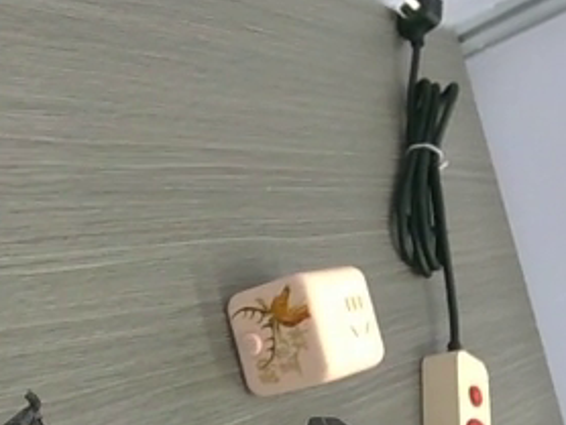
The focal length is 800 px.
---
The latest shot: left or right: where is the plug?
right

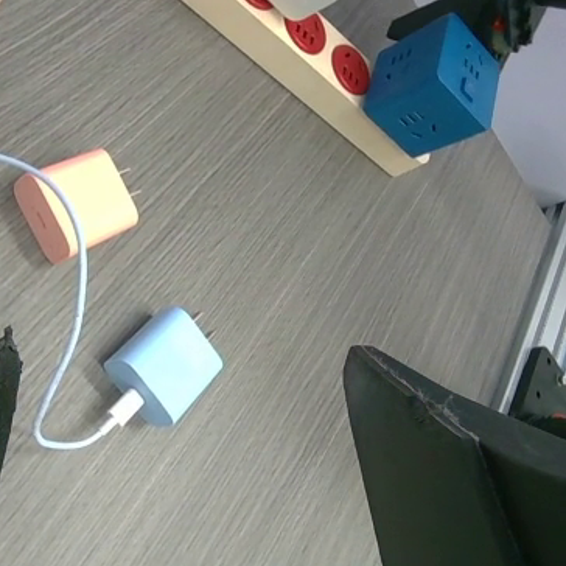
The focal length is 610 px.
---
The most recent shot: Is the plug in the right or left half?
left

